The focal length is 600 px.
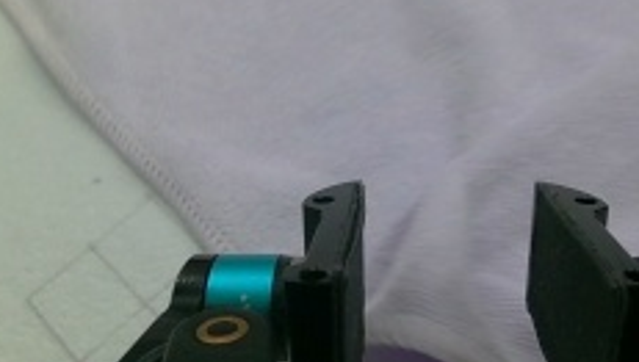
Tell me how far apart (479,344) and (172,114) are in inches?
4.50

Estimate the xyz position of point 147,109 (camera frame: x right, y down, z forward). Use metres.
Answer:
(-0.050, -0.021, 0.188)

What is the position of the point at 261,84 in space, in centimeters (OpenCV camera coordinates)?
(-1.7, -2.9, 18.8)

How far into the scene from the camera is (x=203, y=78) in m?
0.192

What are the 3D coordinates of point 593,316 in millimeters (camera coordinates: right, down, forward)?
(36, 18, 75)

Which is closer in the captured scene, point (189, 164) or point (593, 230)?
point (593, 230)

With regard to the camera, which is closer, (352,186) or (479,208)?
(352,186)

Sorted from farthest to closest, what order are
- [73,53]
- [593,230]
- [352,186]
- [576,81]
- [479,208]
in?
[73,53]
[576,81]
[479,208]
[352,186]
[593,230]

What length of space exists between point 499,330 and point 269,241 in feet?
0.210

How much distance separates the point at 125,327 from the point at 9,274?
0.036 meters

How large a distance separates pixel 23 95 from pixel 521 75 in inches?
6.01

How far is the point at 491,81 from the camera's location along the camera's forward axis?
0.179 metres

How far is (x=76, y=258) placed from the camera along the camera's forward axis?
0.164m

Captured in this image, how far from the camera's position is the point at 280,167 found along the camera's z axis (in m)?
0.171

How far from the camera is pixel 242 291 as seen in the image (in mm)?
82

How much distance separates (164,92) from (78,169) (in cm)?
3.4

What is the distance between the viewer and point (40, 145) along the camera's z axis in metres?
0.185

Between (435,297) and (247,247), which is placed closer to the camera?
(435,297)

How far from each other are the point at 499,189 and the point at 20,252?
0.418ft

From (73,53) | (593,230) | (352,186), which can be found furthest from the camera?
(73,53)

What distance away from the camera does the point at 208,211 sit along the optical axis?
0.546ft

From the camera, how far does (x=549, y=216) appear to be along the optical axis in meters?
0.093

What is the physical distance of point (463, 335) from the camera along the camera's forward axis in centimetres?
11.9
